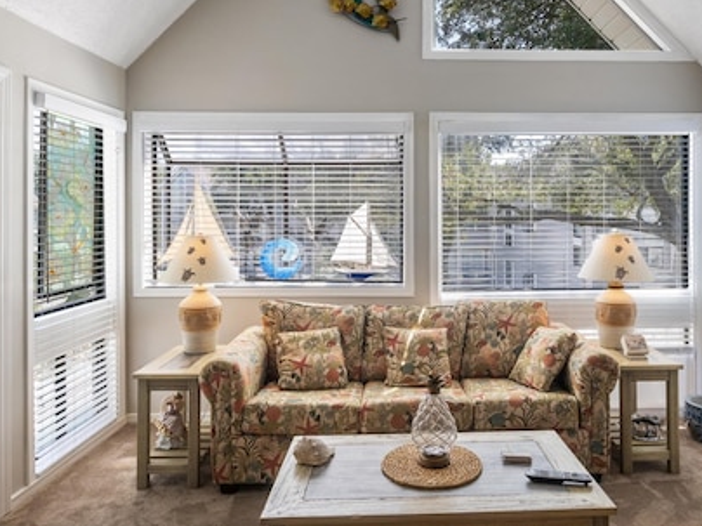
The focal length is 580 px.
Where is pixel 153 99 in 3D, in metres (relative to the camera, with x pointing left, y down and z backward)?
(1.30, -1.09, -3.96)

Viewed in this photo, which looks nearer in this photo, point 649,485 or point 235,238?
point 649,485

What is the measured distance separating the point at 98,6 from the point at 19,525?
262 cm

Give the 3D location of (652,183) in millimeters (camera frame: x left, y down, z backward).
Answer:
(-2095, -554, -3821)

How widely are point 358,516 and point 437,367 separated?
150 centimetres

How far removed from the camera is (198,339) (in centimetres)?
347

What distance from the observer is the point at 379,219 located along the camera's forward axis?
3948mm

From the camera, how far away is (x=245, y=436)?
3.05 meters

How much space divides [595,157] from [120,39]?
10.3ft

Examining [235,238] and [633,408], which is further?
[235,238]

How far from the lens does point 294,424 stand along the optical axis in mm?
3015

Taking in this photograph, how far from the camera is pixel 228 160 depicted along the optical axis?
3.98 metres

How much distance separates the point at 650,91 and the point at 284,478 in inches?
133

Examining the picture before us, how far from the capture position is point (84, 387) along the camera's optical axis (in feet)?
12.1

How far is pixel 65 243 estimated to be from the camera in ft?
11.4

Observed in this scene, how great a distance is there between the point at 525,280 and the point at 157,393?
2.59 m

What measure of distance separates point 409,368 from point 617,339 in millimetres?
1255

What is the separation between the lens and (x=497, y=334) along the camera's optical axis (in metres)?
3.46

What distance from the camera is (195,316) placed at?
3.44 m

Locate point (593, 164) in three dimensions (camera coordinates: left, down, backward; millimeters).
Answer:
(-1675, -683, -3828)

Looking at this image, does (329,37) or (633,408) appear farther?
(329,37)
